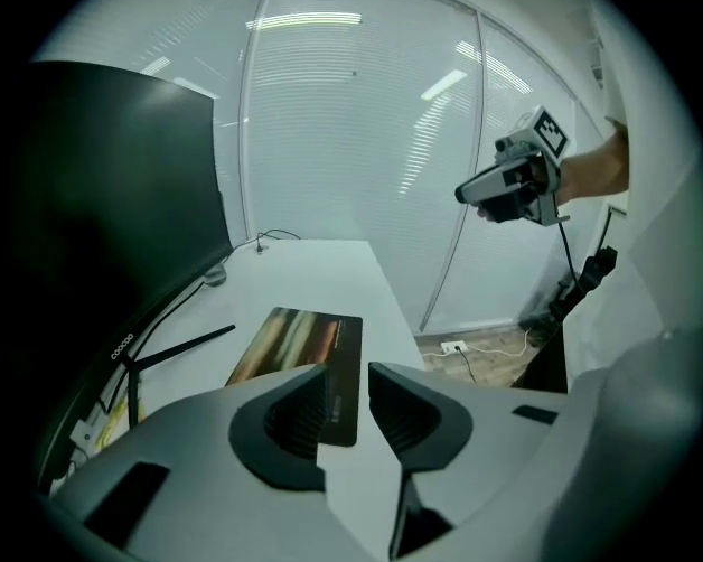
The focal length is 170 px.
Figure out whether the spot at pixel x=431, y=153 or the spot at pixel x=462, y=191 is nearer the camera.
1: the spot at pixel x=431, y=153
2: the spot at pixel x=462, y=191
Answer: 2: the spot at pixel x=462, y=191
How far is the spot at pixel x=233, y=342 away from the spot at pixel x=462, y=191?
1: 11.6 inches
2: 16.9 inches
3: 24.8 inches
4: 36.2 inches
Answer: 2: 16.9 inches
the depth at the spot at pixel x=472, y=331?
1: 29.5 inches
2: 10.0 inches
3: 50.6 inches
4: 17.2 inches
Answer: 3: 50.6 inches
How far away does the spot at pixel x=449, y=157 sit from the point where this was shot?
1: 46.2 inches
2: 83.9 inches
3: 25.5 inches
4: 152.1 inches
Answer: 3: 25.5 inches
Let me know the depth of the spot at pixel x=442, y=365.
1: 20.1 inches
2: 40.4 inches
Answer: 2: 40.4 inches
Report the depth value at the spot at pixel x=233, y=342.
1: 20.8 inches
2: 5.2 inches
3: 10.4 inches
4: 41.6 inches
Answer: 3: 10.4 inches
